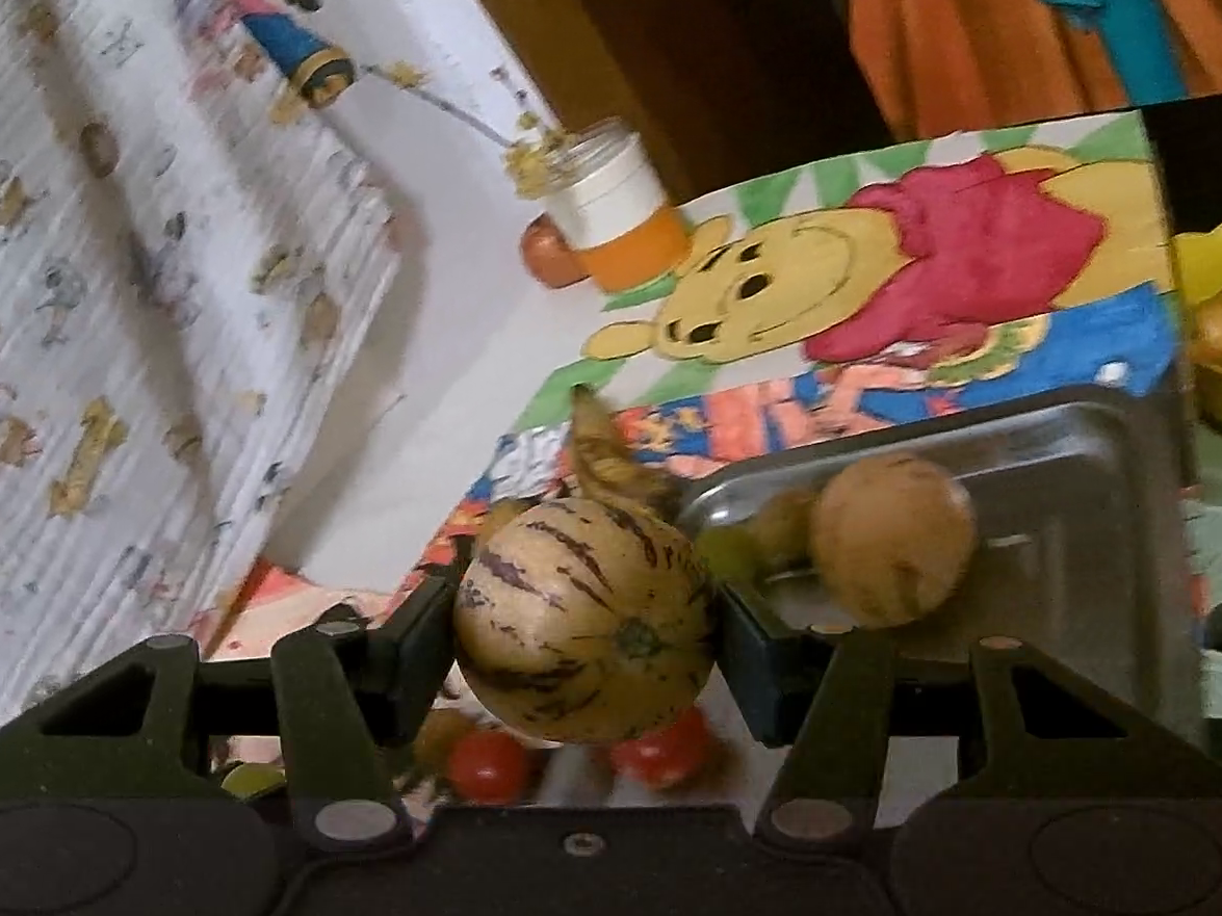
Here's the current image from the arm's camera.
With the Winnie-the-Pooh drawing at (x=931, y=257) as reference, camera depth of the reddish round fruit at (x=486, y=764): closer.
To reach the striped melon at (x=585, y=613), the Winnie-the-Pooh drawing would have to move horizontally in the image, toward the left.
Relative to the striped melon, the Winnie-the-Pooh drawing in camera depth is farther.
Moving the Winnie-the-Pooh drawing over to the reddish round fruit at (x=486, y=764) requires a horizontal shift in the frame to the left.
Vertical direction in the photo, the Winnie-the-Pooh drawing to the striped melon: down.
